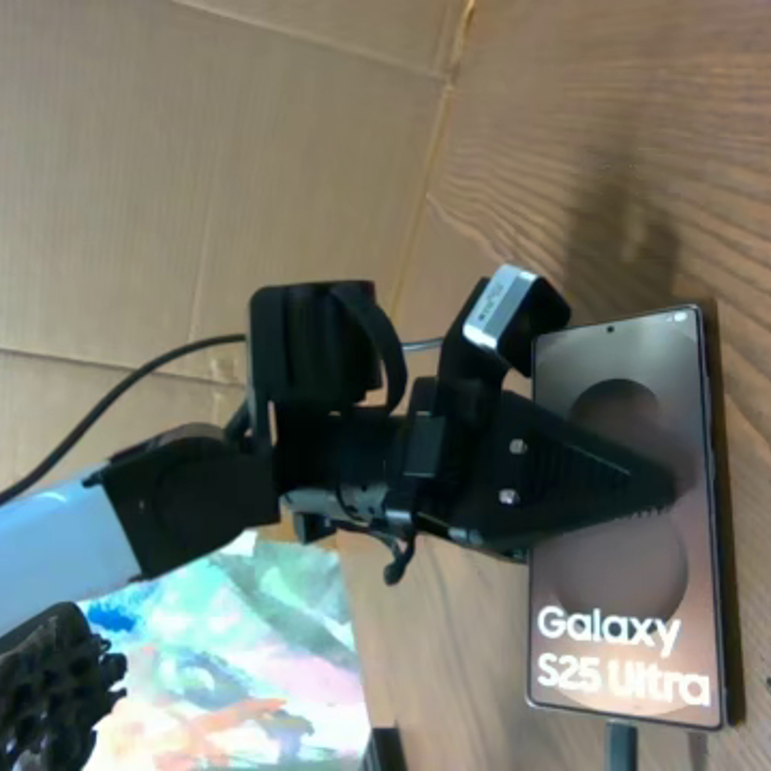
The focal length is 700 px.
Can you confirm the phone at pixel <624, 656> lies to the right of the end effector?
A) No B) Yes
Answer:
B
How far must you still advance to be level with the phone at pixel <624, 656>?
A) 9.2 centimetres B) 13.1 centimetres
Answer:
B
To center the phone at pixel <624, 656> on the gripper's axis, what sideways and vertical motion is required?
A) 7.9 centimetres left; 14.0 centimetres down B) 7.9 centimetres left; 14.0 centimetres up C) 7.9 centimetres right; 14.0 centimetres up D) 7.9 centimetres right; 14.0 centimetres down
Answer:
D
